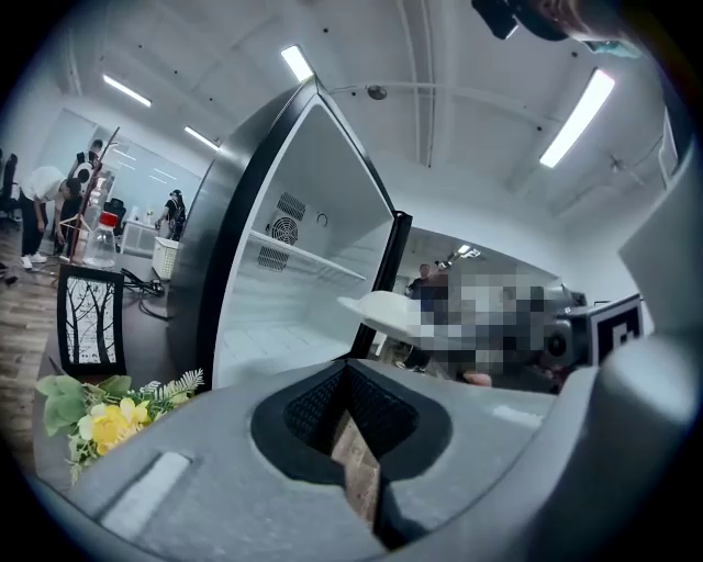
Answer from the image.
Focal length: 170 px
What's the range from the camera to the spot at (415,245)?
4.366 meters
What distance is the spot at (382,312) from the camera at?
0.177 meters
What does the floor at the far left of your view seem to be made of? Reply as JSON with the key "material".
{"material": "wood"}
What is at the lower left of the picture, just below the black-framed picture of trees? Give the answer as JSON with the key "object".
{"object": "flowers with green leaves"}
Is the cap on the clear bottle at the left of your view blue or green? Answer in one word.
Red
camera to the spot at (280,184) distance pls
0.362 meters
